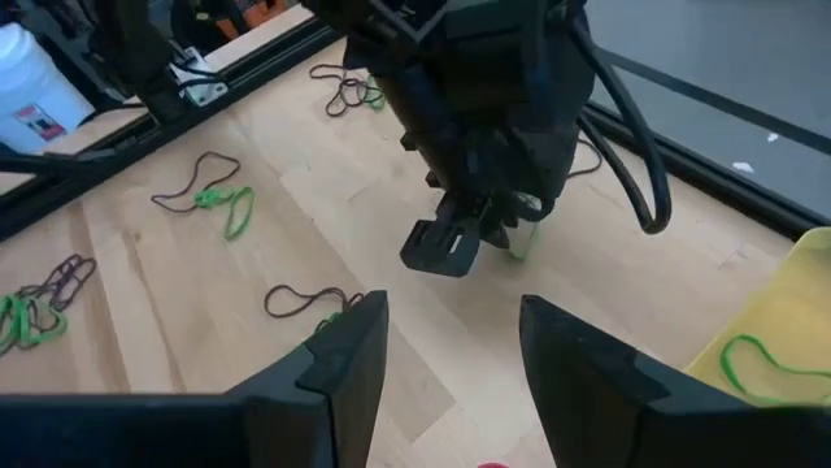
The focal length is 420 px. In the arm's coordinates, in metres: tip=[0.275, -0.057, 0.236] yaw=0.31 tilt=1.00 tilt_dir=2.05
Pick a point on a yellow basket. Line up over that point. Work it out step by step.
Yellow basket: at (786, 316)
Where the gripper would land: (520, 453)
Offset right in the image ~ 0.209 m
Offset up in the image ~ 0.085 m
Image right, in the arm's axes = (cos(yaw), sin(yaw)) = (cos(0.31), sin(0.31)) = (0.952, 0.305)
Image up, in the arm's axes = (-sin(yaw), cos(yaw)) = (-0.305, 0.952)
Move = offset right * image right + offset up * image up = 0.209 * (0.952, 0.305) + 0.085 * (-0.305, 0.952) = (0.173, 0.145) m
Goal = tip + move = (0.275, -0.057) + (0.173, 0.145) = (0.448, 0.088) m
Length of the move = sqrt(0.173**2 + 0.145**2) = 0.226 m
Already lined up (within 0.02 m)? 0.226 >= 0.02, so no
